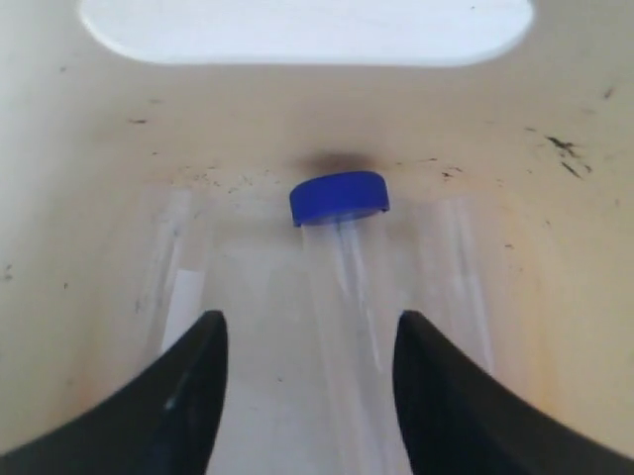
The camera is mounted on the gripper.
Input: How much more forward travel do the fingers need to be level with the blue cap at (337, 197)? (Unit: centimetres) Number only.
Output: 6.0
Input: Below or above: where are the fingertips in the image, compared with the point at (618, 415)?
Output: above
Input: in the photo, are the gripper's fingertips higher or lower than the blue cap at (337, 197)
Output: lower
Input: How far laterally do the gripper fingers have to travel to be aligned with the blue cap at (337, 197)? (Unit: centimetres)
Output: 0.9 to the right
